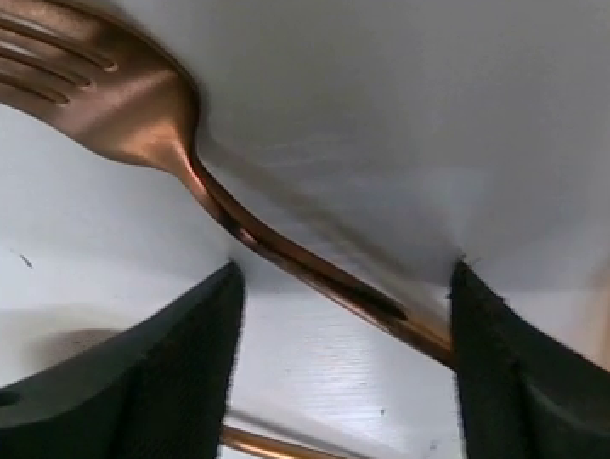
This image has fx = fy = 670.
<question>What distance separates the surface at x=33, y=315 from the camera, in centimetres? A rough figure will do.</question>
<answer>About 17 cm.</answer>
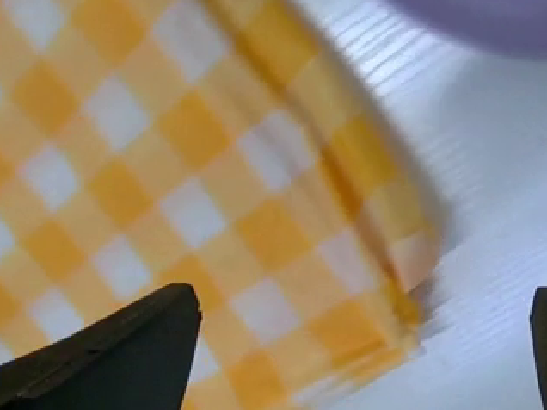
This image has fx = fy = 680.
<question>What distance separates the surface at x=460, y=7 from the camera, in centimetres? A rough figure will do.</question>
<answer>About 22 cm.</answer>
